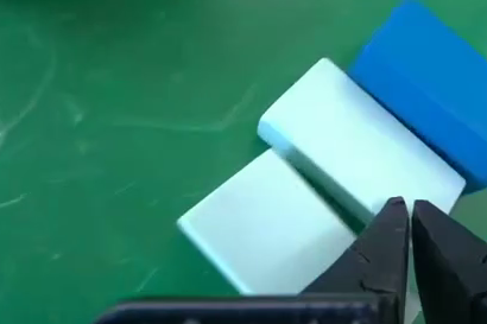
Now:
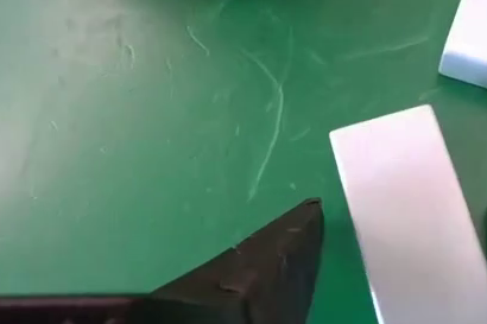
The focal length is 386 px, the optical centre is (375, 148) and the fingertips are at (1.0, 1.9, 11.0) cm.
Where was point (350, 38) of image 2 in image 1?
[130, 100]
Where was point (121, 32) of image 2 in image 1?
out of view
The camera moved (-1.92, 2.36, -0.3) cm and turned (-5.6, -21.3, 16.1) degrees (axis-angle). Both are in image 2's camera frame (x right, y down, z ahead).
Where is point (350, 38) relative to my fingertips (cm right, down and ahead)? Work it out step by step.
In image 1: (130, 100)
Lens distortion: small
Corrected for the turn = (130, 100) rotated by (5.6, 21.3, -16.1) degrees = (289, 113)
Shift in y = 113 − 38 = 75 px
Pixels from centre = 113 − 148 = -35 px
Depth = (focal length × move down − pixels from centre × move ahead) / shift = (386 × 2.36 − (-35) × (-0.3)) / 75 = (910.96 − 10.5) / 75 = 900.46 / 75 = 12.0 cm
Right of the camera = (x − centre x) × depth / focal length = (350 − 375) × 12.0 / 386 = -0.8 cm
Down from the camera = (y − centre y) × depth / focal length = (38 − 148) × 12.0 / 386 = -3.4 cm
Offset = (right, down, depth) − fingertips = (-0.8, -3.4, 12.0) − (1.0, 1.9, 11.0) = (-1.8, -5.3, 1.0) cm
Between the fingers? no
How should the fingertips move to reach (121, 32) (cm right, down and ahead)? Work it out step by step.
In image 1: out of view, so can't triangulate
Depth ≈ 12.5 cm
Right of the camera = (x − centre x) × depth / focal length = (121 − 375) × 12.5 / 386 = -8.2 cm
Down from the camera = (y − centre y) × depth / focal length = (32 − 148) × 12.5 / 386 = -3.8 cm
Offset = (right, down, depth) − fingertips = (-8.2, -3.8, 12.5) − (1.0, 1.9, 11.0) = (-9.2, -5.7, 1.5) cm
Between the fingers? no
